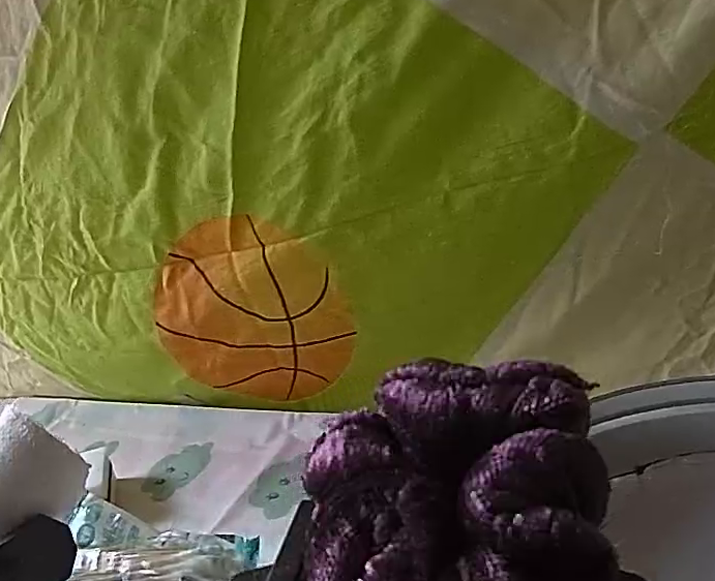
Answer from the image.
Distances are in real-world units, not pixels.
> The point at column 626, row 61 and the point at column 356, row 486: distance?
25.8 cm
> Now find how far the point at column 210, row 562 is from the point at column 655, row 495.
21.5 cm
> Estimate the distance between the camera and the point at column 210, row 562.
26.6 cm
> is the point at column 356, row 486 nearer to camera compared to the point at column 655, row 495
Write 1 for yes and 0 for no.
1
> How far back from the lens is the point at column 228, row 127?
34.9 cm
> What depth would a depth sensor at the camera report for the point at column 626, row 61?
27.0 cm
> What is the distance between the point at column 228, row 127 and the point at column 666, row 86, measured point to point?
23.4 cm
